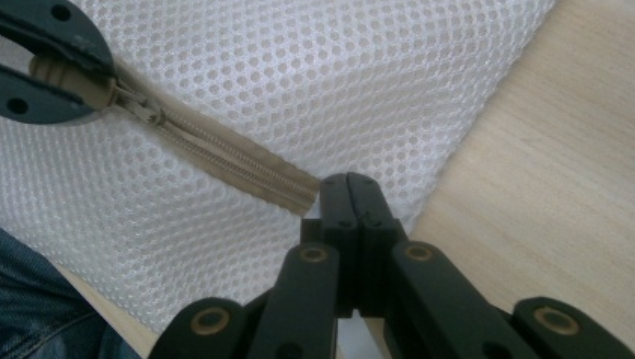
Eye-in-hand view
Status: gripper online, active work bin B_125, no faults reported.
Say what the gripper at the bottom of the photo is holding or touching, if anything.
Its fingertips are at the white mesh fabric by the end of the beige zipper, and appear to be pinching it.
Distance of the beige zipper near 222,153 relative to the slider near 151,115 (millimeters)?
30 mm
Give me the range from the camera to the beige zipper near 222,153. (Unit: millimeters)
116 mm
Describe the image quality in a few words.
Slightly soft and grainy, evenly lit.
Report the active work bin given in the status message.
B_125
Of the point at 379,73 and the point at 42,272, which has the smaller depth?
the point at 379,73
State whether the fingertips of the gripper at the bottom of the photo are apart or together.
The fingertips are together.
